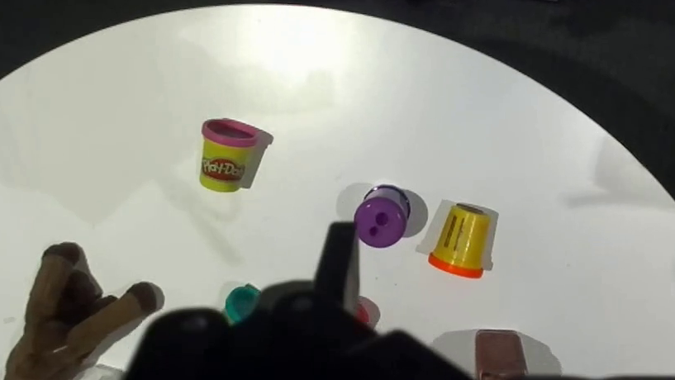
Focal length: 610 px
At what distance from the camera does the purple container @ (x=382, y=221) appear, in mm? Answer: 525 millimetres
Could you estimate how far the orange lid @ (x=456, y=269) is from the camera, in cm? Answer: 53.0 centimetres
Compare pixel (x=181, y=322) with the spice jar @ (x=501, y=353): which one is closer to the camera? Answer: pixel (x=181, y=322)
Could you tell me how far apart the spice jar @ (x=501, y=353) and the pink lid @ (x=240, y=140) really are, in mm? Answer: 295 millimetres
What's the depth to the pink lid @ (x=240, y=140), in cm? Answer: 54.3 centimetres
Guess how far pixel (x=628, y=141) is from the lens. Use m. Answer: 1.271 metres
